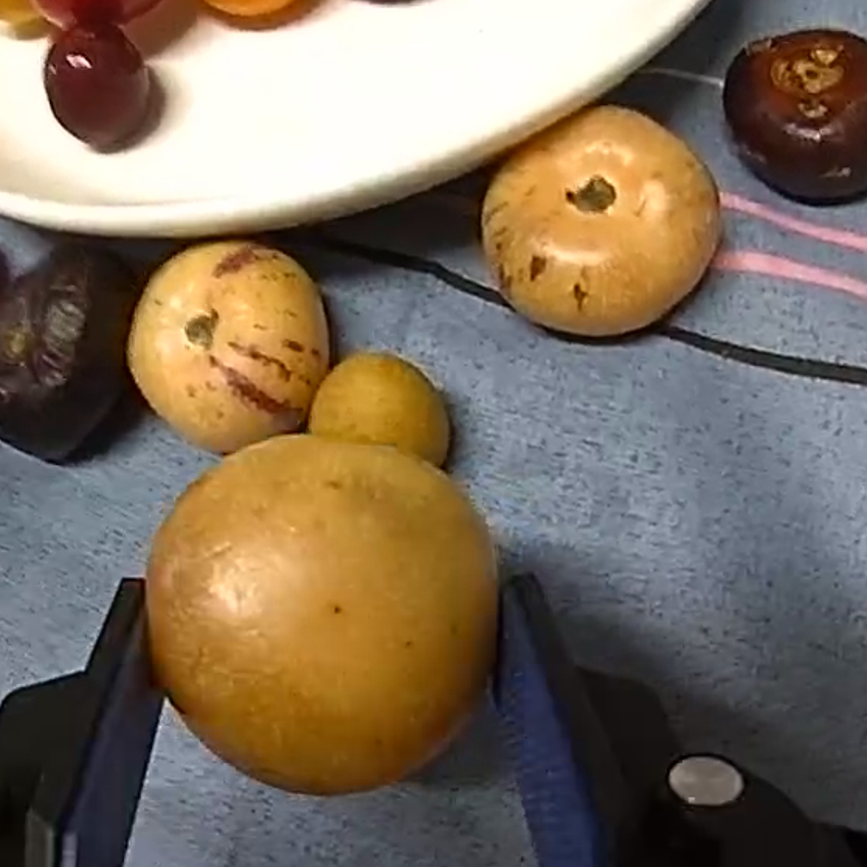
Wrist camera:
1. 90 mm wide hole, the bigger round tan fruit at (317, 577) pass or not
Yes.
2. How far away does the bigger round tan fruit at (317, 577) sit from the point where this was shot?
About 103 mm.
